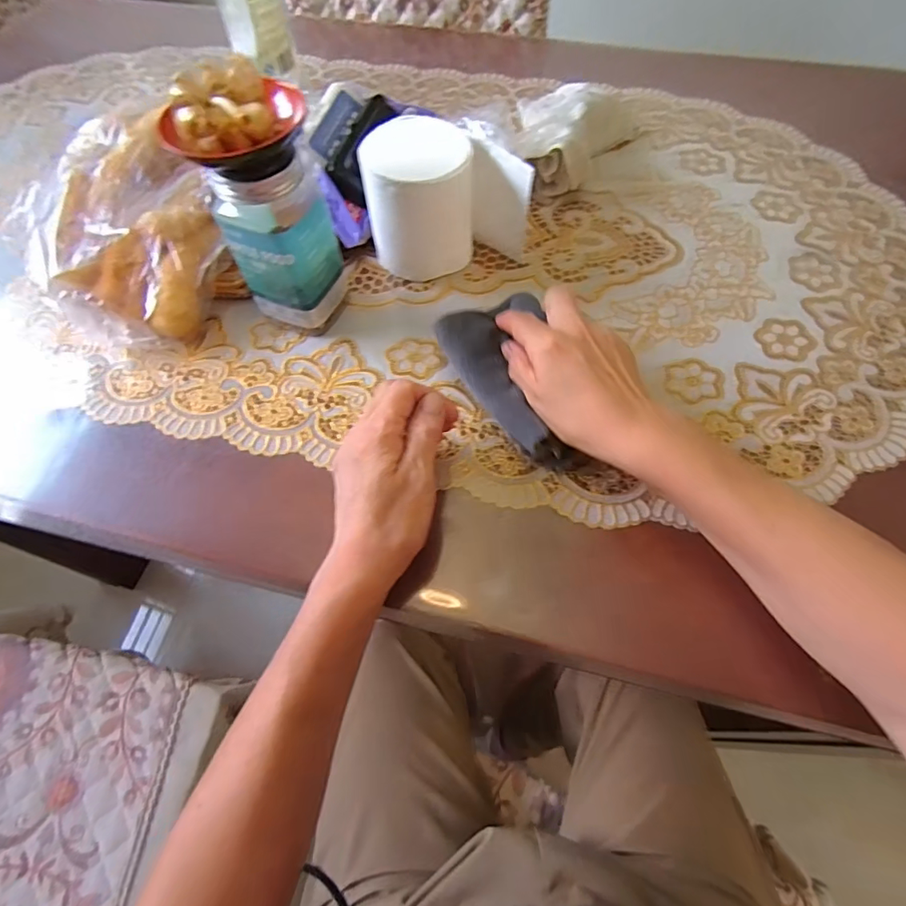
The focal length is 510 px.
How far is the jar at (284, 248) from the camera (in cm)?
41.2
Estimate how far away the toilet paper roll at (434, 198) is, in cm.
46.4
